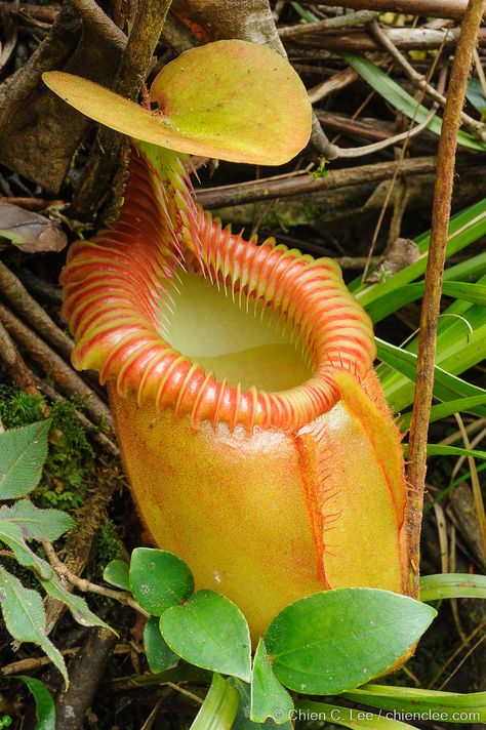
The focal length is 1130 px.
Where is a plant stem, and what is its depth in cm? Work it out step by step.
Pixel: (88, 583)
Edges: (42, 545), (148, 616)
Apparent span = sqrt((148 - 42)^2 + (616 - 545)^2) = 128 px
Actual span ≈ 4.0 cm
Depth = focal length * actual span / apparent span = 1130 * 4.0 / 128 = 35.3 cm
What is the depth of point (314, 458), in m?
0.337
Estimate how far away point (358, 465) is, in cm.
34.4
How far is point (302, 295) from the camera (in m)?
0.385
